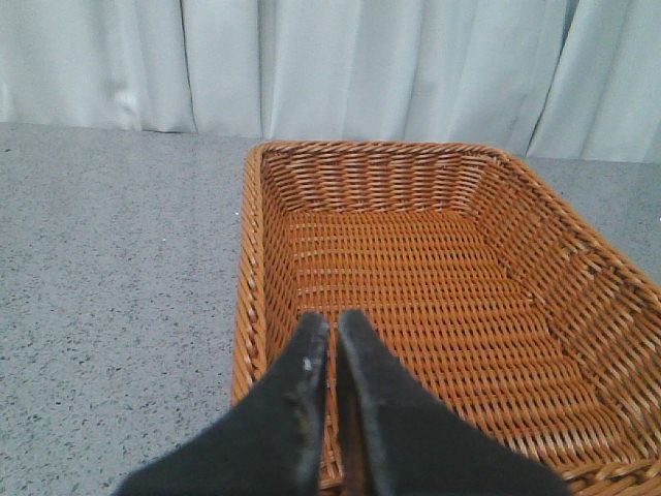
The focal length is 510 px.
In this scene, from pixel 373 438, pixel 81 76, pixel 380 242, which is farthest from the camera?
pixel 81 76

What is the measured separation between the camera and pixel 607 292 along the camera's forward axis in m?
0.32

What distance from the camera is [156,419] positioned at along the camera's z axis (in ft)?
0.89

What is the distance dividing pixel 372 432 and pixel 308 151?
390 mm

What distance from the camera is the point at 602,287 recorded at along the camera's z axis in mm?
323

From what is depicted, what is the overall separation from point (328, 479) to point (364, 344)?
0.140ft

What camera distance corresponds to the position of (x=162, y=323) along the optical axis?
334mm

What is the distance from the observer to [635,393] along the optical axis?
0.915 ft

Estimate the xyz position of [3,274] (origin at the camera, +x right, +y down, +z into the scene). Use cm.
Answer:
(-23.2, 3.3, 36.4)

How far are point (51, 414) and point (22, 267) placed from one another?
5.80 inches

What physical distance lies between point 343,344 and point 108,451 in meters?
0.21

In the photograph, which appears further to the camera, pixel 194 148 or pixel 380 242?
pixel 194 148

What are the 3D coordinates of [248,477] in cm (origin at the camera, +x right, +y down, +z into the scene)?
(-0.8, 2.4, 4.9)

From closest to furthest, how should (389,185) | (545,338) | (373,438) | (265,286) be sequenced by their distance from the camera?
(373,438)
(265,286)
(545,338)
(389,185)

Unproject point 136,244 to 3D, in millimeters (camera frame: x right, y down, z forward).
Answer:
(-156, 14, 410)

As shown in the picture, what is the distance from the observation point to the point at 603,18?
58.0cm

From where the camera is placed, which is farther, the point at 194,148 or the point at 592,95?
the point at 592,95

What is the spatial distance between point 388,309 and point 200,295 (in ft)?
0.44

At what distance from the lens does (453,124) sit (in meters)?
0.63

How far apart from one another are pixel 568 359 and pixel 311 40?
42.3 centimetres

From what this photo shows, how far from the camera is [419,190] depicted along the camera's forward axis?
1.557ft

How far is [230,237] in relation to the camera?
43.1cm

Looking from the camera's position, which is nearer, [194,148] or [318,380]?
[318,380]
